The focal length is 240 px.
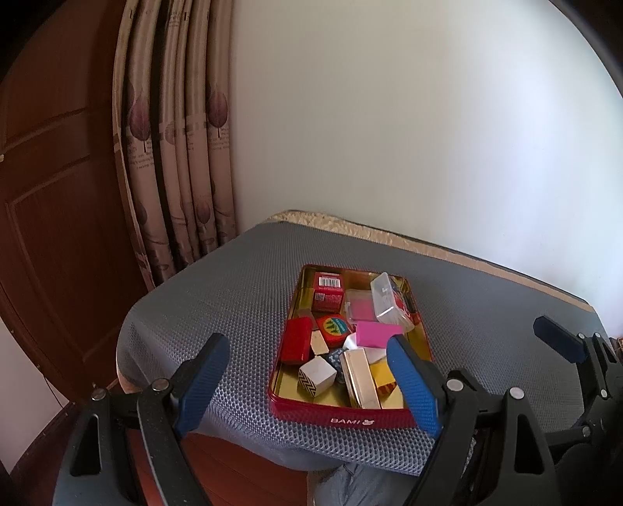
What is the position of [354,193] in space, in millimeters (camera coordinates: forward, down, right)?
(705, -227, 143)

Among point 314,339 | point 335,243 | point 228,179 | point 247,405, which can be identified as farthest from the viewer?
point 228,179

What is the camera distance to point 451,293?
433 millimetres

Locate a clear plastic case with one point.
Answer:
[384,300]

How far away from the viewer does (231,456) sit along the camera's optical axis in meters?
0.618

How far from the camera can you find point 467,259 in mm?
549

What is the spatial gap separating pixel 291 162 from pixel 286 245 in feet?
1.154

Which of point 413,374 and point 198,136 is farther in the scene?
point 198,136

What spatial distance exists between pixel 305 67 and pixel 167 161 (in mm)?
527

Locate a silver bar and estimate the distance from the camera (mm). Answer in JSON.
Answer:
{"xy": [361, 376], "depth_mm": 244}

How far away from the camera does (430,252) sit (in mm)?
588

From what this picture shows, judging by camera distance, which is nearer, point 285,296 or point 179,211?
point 285,296

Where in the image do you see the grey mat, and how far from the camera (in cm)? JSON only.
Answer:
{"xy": [217, 295], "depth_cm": 40.6}

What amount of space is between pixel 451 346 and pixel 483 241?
0.416 meters

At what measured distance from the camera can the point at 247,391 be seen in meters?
0.259

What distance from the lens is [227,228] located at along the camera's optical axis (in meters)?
0.912

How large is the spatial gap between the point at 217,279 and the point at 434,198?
0.591 meters

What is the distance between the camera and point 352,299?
0.380 meters

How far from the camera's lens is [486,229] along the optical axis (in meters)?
0.535

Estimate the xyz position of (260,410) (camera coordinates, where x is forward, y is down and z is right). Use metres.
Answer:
(0.241, 0.168, -0.056)

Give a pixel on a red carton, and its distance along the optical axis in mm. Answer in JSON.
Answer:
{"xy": [328, 291], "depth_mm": 358}

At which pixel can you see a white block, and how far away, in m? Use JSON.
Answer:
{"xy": [316, 375], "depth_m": 0.251}

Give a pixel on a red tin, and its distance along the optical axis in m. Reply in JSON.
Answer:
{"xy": [342, 418], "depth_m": 0.205}
